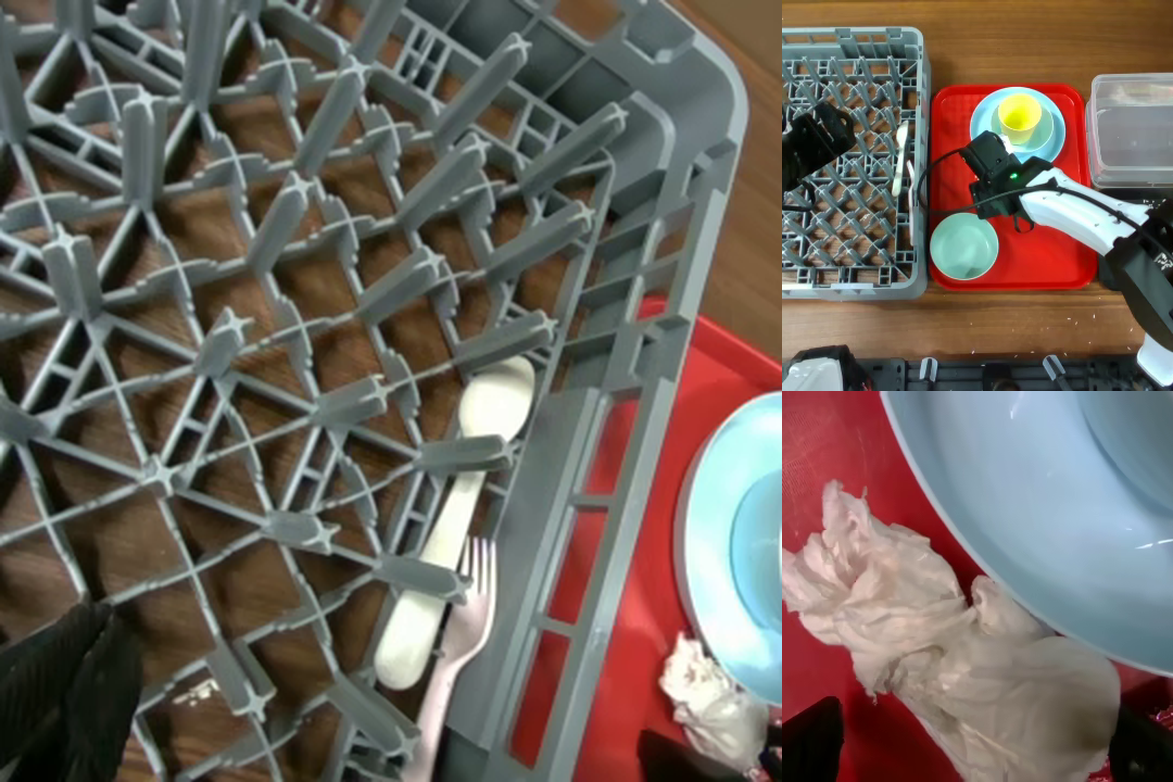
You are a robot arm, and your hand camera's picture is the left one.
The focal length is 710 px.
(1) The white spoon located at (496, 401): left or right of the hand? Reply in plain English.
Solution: For the white spoon located at (496, 401), it's right.
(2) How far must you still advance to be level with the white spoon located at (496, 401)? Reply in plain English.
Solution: Still 22.9 cm.
